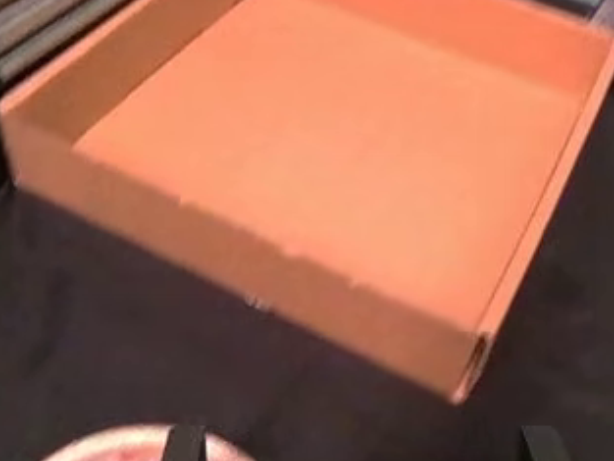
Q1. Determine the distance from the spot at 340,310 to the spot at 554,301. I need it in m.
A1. 0.089 meters

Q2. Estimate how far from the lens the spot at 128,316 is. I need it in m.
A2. 0.276 meters

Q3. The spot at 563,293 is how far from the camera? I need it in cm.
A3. 29.5 centimeters

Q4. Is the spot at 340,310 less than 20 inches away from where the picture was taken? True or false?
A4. true

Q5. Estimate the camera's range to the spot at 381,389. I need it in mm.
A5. 261 millimeters

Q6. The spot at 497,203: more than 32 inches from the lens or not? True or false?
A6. false

